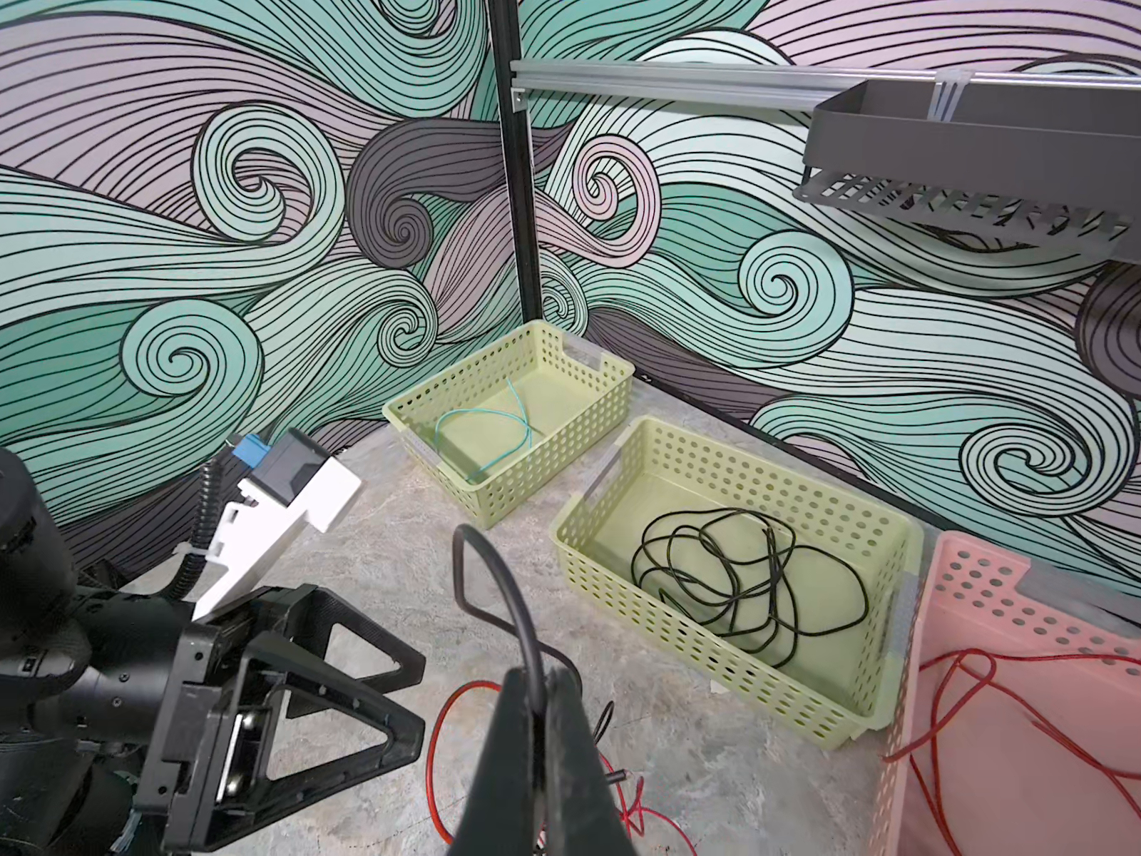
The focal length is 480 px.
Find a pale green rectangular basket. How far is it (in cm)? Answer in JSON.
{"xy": [664, 471], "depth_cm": 61.5}
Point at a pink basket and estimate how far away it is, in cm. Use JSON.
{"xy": [1025, 797], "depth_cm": 37.6}
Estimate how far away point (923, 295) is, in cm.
48.4
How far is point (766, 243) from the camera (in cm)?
57.1
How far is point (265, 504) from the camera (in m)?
0.23
